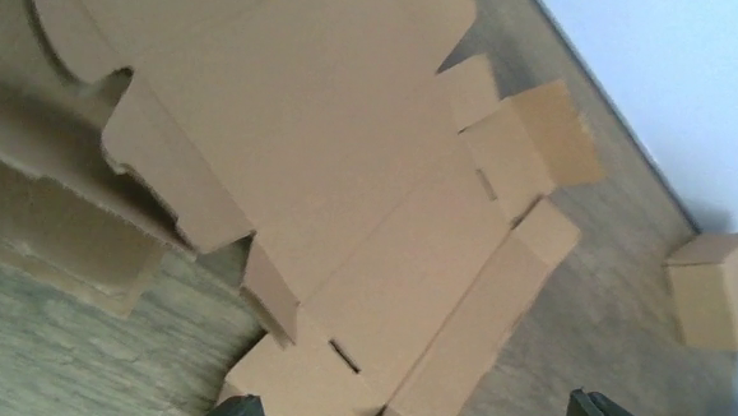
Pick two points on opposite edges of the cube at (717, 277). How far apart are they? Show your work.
Real size ≈ 14.6 cm
Endpoints: (706, 232), (735, 351)
Apparent size = √((735 − 706)² + (351 − 232)²) = 122 px
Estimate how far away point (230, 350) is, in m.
0.268
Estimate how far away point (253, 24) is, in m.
0.252
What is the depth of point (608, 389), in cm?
48.2
